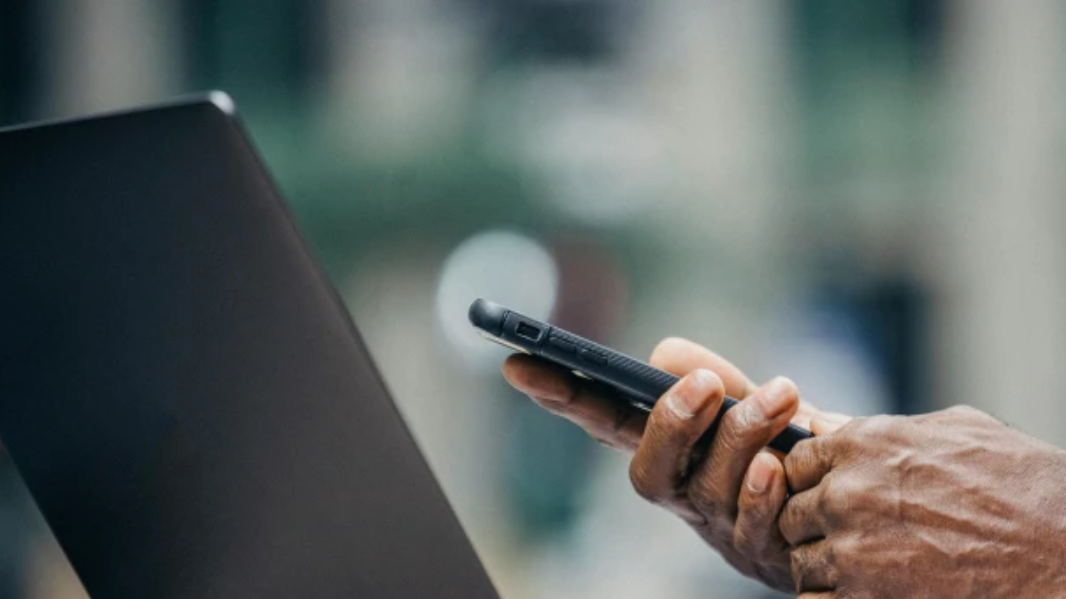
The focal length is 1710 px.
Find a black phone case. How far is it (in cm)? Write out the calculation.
Position in the image: (594, 362)
Edges: (468, 310), (801, 440)
Span in pixels = √((801 - 468)² + (440 - 310)²) = 357 px
True span ≈ 14.0 cm
Distance from the camera = focal length · true span / span in pixels = 1710 · 14.0 / 357 = 67.1 cm
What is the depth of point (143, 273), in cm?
59.1
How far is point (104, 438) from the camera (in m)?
0.628
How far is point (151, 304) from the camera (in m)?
0.593
